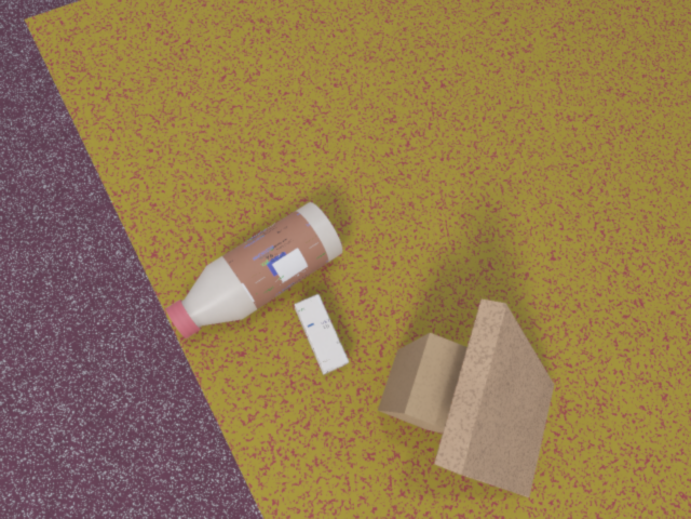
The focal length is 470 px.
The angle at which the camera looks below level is 72°.
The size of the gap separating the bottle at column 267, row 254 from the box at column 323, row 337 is 1.4 cm.
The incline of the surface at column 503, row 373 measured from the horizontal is 54°.
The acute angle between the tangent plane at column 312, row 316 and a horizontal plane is 0°.
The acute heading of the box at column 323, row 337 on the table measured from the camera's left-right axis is 65°.
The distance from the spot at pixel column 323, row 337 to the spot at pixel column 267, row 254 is 8.4 cm.
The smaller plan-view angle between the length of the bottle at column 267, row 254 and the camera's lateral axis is 36°.
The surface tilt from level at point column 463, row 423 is 36°.
